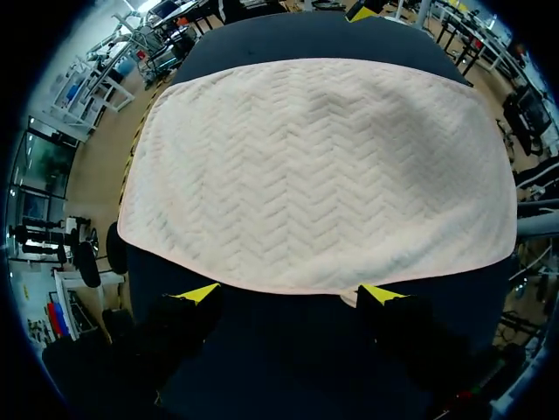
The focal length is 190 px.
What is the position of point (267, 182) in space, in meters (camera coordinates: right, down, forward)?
(-0.020, -0.036, 0.197)

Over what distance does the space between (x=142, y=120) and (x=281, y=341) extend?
2.112 metres

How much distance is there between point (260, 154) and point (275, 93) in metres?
0.098

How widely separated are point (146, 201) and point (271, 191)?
19.3 centimetres

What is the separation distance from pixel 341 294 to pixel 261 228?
0.108m

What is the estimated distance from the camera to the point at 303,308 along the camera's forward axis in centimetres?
17.7

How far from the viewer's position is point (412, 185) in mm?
175

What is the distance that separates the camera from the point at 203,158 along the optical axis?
0.212 m

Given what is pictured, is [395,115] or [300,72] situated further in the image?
[300,72]

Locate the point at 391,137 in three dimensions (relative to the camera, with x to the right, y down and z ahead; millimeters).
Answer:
(128, -95, 184)

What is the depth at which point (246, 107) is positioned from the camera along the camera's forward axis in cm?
21.4

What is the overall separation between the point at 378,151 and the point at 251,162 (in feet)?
0.480

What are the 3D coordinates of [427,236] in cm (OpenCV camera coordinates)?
(16.0, 2.3, 16.5)

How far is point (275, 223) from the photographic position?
190 millimetres

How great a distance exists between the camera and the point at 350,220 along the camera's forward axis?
181mm

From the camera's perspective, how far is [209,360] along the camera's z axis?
183mm

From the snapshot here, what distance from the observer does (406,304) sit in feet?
0.209

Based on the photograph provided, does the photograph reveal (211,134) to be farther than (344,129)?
Yes

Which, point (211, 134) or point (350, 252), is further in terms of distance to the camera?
point (211, 134)

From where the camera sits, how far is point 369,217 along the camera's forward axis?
0.586 feet

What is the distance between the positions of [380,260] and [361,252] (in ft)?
0.077
